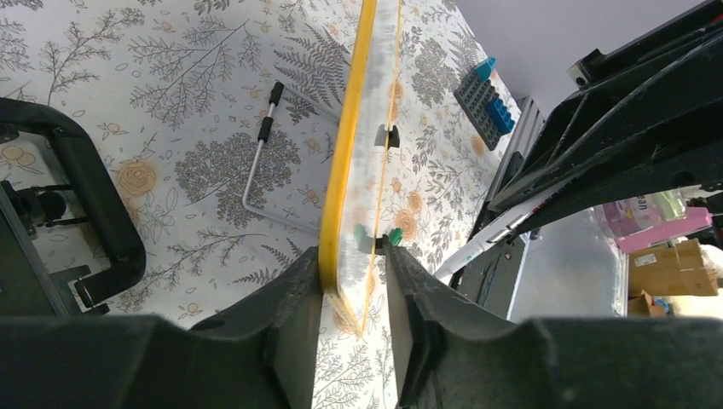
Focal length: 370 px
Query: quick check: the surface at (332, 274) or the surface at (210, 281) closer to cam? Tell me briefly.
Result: The surface at (332, 274).
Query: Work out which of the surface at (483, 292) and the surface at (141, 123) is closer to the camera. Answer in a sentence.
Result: The surface at (141, 123) is nearer.
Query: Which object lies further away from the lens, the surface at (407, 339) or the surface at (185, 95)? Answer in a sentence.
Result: The farther one is the surface at (185, 95).
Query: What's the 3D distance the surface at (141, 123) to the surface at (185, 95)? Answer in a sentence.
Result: I get 5.0 centimeters.
